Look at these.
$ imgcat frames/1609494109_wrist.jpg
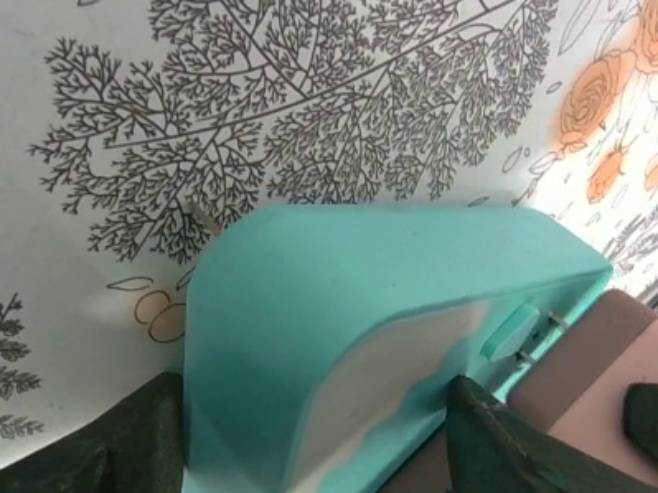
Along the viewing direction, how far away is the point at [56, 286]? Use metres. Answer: 0.117 m.
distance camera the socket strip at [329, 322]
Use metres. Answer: 0.103 m.
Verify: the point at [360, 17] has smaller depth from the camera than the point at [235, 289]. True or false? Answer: False.
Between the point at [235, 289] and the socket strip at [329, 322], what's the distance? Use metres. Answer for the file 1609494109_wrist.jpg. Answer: 0.019 m.
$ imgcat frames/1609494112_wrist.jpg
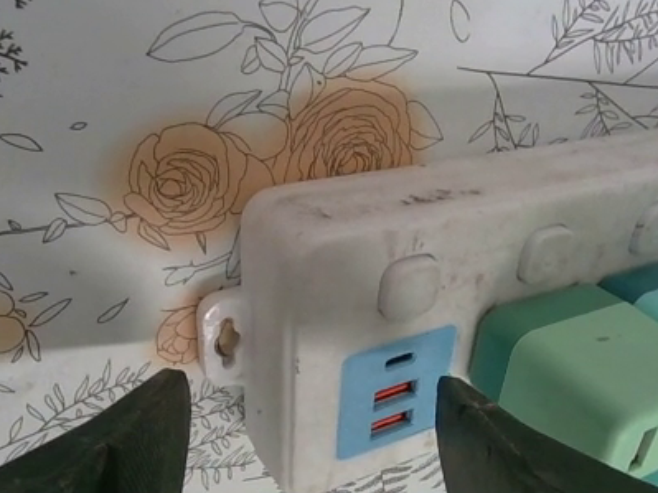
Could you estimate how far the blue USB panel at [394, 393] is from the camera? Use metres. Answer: 0.164 m.
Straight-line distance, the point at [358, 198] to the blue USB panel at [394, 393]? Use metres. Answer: 0.052 m.
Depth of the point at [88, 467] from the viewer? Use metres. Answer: 0.086 m.
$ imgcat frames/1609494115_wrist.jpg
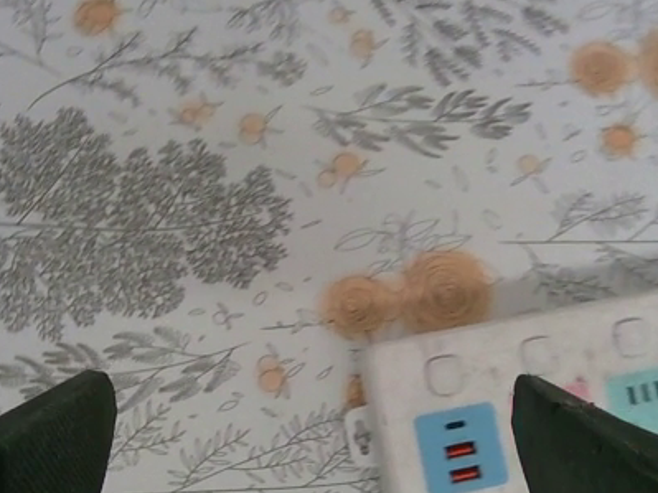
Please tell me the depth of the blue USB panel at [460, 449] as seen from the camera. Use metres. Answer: 0.261 m.
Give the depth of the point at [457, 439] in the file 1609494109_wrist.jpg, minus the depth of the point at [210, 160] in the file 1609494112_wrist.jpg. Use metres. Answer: -0.025 m.
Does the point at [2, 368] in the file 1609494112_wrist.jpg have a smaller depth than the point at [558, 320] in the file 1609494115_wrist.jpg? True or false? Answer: True.
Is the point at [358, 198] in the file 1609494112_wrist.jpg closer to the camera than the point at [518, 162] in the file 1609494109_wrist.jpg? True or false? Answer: True.
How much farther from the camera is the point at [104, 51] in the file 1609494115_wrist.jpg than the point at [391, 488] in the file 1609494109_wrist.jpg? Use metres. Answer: 0.159 m.
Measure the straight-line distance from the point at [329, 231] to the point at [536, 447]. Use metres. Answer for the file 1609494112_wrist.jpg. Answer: 0.059 m.
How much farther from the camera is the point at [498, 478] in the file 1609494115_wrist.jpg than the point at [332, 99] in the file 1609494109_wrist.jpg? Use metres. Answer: 0.121 m.
